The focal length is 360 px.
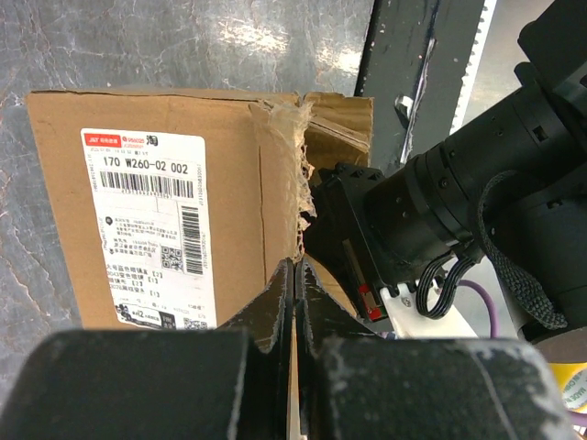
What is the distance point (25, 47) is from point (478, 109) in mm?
431

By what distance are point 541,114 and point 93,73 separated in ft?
1.032

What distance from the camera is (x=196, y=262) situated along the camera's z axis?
204mm

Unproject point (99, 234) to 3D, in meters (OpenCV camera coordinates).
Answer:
(-0.119, 0.008, 0.212)

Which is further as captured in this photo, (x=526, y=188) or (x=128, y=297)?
(x=128, y=297)

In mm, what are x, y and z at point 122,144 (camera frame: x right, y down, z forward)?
(-91, -40, 184)

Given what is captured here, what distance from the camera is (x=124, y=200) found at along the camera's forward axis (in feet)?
0.654

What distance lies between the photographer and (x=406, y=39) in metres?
0.355

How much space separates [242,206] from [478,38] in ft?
1.135

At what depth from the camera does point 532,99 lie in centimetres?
14.9

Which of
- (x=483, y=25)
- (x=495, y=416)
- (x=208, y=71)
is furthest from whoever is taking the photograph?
(x=483, y=25)

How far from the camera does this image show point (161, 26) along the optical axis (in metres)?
0.295

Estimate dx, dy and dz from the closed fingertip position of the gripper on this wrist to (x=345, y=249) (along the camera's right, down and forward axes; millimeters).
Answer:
(29, -2, 66)

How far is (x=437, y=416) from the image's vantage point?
0.096ft

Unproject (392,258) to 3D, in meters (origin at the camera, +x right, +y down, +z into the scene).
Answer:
(0.053, 0.021, 0.205)

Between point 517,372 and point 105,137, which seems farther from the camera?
point 105,137

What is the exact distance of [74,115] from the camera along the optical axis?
0.186m

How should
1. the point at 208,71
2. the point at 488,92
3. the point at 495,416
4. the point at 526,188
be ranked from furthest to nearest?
the point at 488,92 → the point at 208,71 → the point at 526,188 → the point at 495,416

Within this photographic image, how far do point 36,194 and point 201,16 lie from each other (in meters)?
0.207

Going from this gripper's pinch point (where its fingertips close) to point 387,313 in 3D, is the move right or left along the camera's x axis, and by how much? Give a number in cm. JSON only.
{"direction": "right", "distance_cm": 4.9}

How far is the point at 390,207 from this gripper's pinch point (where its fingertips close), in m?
0.077

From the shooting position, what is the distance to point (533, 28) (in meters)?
0.140

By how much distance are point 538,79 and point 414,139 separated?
0.242m

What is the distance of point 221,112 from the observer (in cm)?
16.6

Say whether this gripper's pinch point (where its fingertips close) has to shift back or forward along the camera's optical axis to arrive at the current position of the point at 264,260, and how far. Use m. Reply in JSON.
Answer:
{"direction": "forward", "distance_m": 0.039}

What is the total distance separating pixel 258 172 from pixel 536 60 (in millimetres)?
122

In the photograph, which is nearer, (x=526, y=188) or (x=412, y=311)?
(x=526, y=188)
